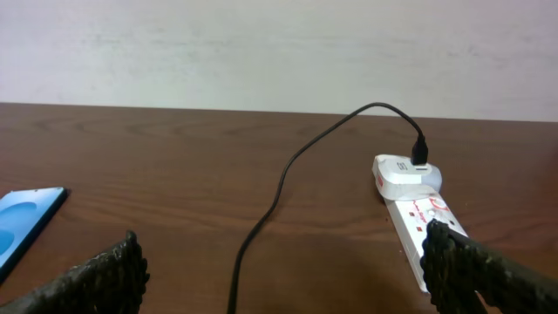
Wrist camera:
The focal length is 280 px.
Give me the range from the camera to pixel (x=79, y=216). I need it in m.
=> About 0.344 m.
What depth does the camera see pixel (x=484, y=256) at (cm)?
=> About 7.0 cm.
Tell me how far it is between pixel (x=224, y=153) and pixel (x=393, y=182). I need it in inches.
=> About 10.6 in.
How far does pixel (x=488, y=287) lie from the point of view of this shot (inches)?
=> About 2.7 in.
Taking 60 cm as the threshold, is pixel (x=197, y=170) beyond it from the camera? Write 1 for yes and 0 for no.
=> 0
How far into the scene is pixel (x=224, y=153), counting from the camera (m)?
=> About 0.471 m.
